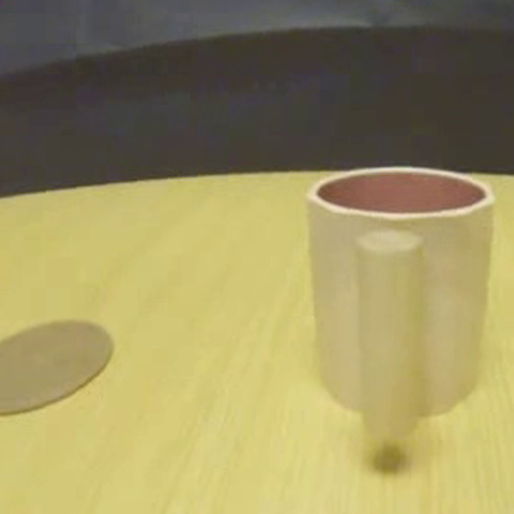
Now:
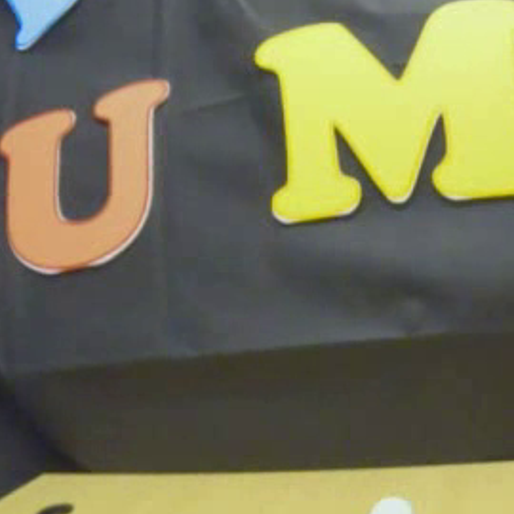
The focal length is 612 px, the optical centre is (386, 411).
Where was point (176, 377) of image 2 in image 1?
[92, 84]
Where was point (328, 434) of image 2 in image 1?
[264, 141]
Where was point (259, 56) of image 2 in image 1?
out of view
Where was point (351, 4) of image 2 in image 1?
out of view
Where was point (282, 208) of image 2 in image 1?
out of view
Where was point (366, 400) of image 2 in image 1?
[313, 103]
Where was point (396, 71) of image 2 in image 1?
out of view
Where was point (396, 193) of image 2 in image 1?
out of view
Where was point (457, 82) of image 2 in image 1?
out of view
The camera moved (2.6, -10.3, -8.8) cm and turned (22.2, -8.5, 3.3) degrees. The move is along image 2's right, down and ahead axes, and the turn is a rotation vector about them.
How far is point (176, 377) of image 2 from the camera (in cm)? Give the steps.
Match in image 1: (92, 84)
Lens distortion: too large to triangulate
Depth by eye ≈ 75.3 cm
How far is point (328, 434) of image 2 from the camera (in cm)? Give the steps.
Match in image 1: (264, 141)
Lens distortion: too large to triangulate
Depth by eye ≈ 74.6 cm
